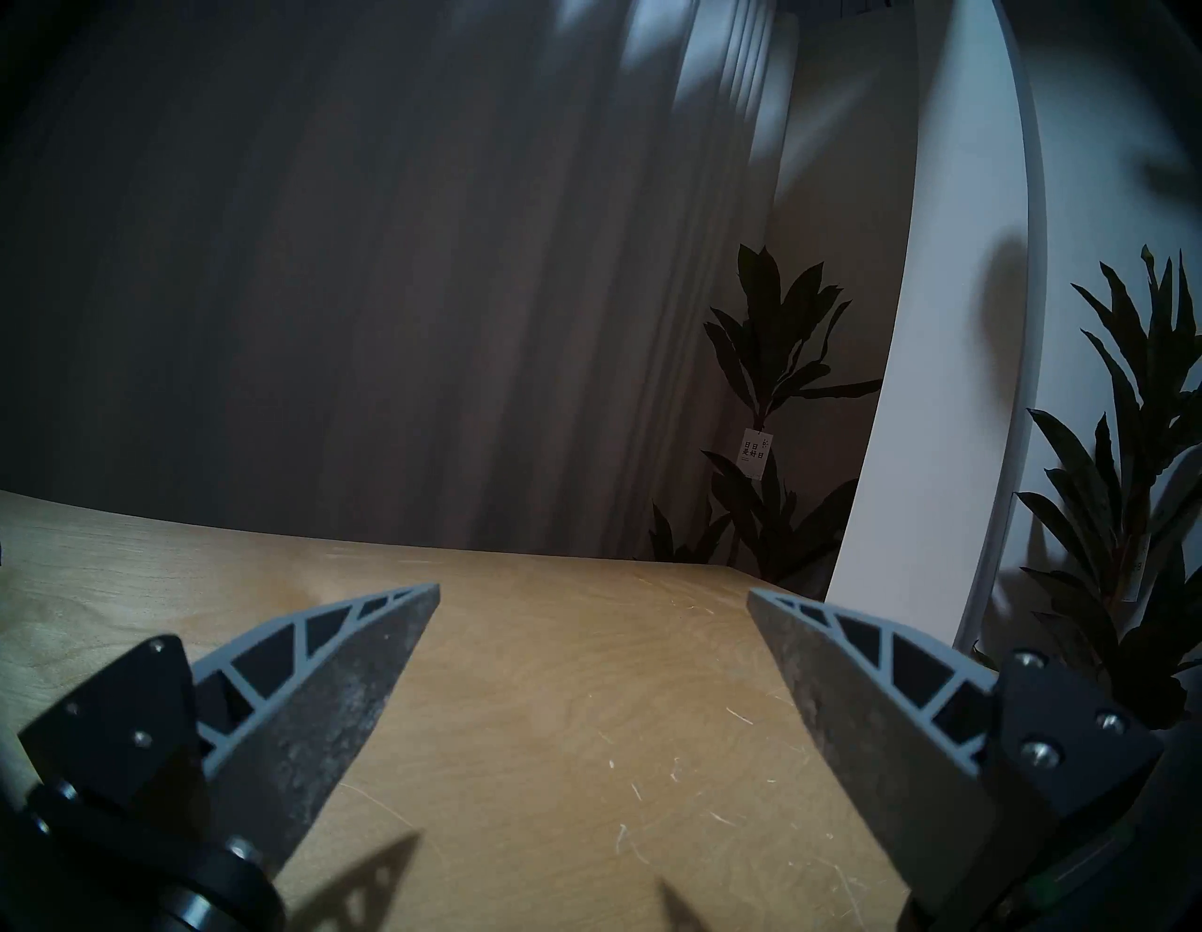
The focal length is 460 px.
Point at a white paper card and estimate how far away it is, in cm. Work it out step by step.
Pixel: (755, 449)
Edge pixels: (747, 476), (760, 431)
Span in pixels = √((760 - 747)² + (476 - 431)²) = 47 px
Real span ≈ 12.6 cm
Distance = focal length × real span / span in pixels = 460 × 12.6 / 47 = 123.3 cm
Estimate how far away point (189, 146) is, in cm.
57.6
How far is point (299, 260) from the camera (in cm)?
76.7
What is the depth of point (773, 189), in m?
1.586
